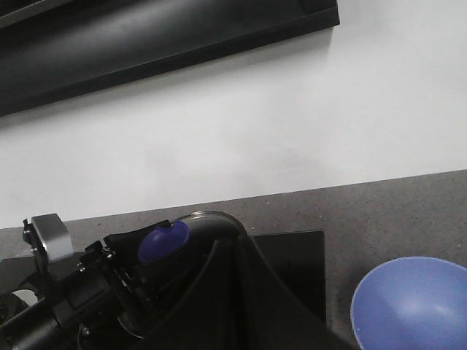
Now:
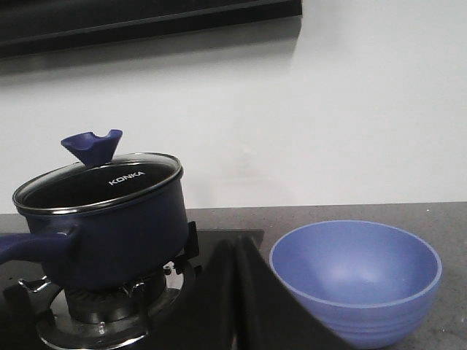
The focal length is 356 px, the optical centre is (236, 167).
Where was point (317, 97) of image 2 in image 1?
[362, 87]
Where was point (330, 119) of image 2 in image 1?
[377, 106]
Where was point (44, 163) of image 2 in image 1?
[94, 180]
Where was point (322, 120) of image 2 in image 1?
[368, 108]
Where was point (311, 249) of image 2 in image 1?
[383, 286]
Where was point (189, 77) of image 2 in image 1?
[215, 88]
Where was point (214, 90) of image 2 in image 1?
[246, 97]
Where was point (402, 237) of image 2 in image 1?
out of view
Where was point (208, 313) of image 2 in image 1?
on the gripper
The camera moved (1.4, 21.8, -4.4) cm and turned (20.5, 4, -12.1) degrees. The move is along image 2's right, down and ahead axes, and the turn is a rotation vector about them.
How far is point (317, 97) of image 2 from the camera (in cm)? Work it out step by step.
Same point in image 1: (362, 87)
Lens distortion: small
Corrected for the turn = (362, 87) rotated by (-20.5, -4, 12.1) degrees = (335, 240)
Parallax in y = 240 − 97 = 143 px
Pixels from centre = 240 − 167 = 73 px
Depth = (focal length × move down − pixels from centre × move ahead) / parallax = (356 × 21.8 − 73 × (-4.4)) / 143 = (7760.8 − (-321.2)) / 143 = 8082 / 143 = 56.5 cm
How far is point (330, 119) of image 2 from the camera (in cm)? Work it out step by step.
Same point in image 1: (377, 106)
Lens distortion: small
Corrected for the turn = (377, 106) rotated by (-20.5, -4, 12.1) degrees = (347, 262)
Parallax in y = 262 − 119 = 143 px
Pixels from centre = 262 − 167 = 95 px
Depth = (focal length × move down − pixels from centre × move ahead) / parallax = (356 × 21.8 − 95 × (-4.4)) / 143 = (7760.8 − (-418)) / 143 = 8178.8 / 143 = 57.2 cm
